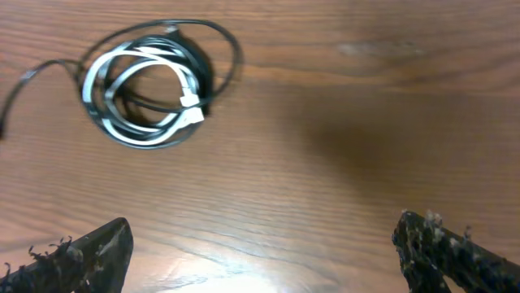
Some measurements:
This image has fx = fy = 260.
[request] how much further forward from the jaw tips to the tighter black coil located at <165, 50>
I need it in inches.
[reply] 8.7 inches or so.
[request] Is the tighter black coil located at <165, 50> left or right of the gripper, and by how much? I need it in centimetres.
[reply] Probably 9.9 centimetres to the left.
